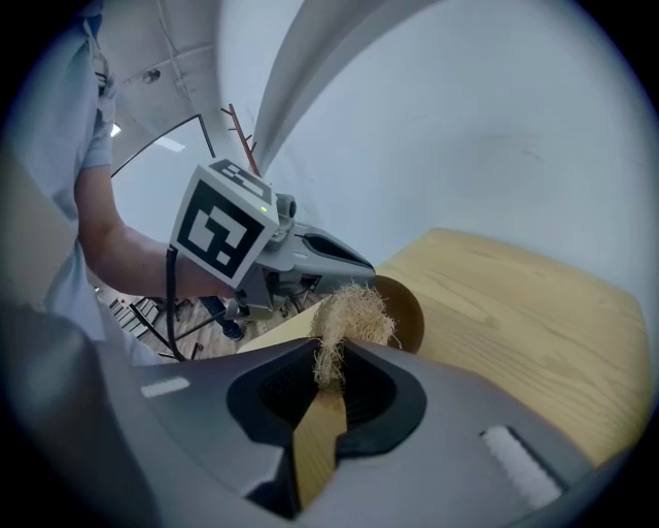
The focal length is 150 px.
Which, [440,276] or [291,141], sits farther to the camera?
[291,141]

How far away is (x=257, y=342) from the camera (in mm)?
250

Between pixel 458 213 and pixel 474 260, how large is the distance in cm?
14.2

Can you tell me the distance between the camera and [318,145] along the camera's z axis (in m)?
0.641

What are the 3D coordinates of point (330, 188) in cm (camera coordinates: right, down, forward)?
(-0.8, -38.9, 76.4)

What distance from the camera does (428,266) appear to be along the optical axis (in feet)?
0.939

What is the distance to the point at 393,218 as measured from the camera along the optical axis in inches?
20.44

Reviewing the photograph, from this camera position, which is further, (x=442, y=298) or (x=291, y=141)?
(x=291, y=141)

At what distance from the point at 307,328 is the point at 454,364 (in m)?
0.221

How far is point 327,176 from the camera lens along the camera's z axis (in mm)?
725

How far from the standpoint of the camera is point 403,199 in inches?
17.53

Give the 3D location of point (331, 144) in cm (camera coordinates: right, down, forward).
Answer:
(-0.3, -50.8, 57.5)

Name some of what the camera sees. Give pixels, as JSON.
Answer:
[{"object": "bowl", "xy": [407, 310]}, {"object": "scrubber", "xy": [350, 315]}]

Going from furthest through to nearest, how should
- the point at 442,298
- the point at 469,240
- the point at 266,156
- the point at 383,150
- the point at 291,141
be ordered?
the point at 266,156 → the point at 291,141 → the point at 383,150 → the point at 469,240 → the point at 442,298

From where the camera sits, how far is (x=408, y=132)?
1.018 ft

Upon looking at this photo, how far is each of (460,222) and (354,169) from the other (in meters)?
0.422

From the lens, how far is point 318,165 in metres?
0.731

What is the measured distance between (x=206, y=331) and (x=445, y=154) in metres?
2.451
